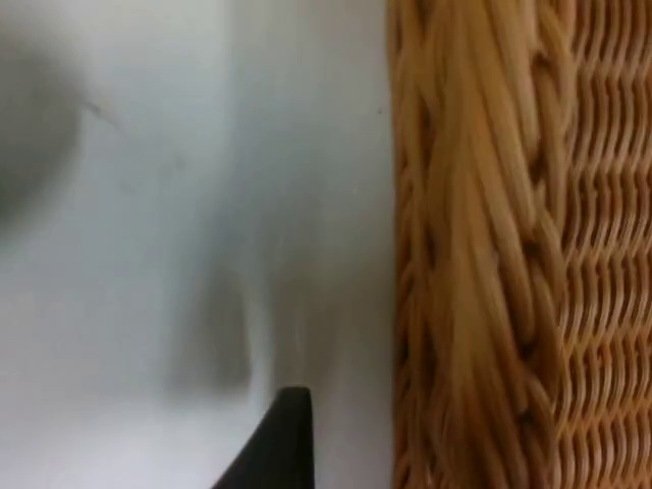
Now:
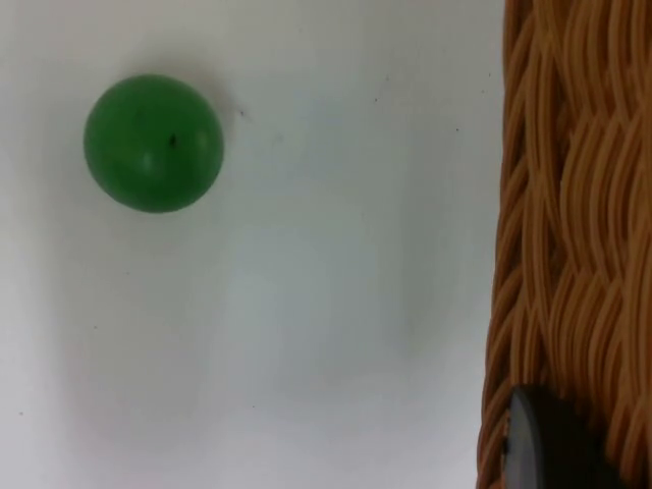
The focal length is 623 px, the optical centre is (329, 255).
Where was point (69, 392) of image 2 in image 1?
out of view
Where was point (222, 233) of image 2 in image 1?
[39, 354]
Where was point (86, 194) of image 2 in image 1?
out of view
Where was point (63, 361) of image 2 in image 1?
out of view
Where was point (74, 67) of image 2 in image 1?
out of view
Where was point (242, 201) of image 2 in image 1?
[95, 287]
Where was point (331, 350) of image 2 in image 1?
out of view
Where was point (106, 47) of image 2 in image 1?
out of view
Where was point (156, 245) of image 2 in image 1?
out of view
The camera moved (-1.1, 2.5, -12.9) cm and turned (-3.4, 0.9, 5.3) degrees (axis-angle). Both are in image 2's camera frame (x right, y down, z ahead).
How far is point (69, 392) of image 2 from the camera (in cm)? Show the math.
In image 1: out of view, so can't triangulate
Depth by eye ≈ 22.5 cm
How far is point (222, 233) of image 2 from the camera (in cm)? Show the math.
In image 1: (39, 354)
Lens distortion: small
Corrected for the turn = (39, 354) rotated by (3.4, -0.9, -5.3) degrees = (38, 344)
Parallax in x = 38 - 222 = -184 px
Pixels from centre = 38 - 329 = -291 px
Depth = (focal length × move right - pixels from centre × move ahead) / parallax = (623 × (-1.1) - (-291) × (-12.9)) / (-184) = (-685.3 - 3753.9) / (-184) = -4439.2 / (-184) = 24.1 cm
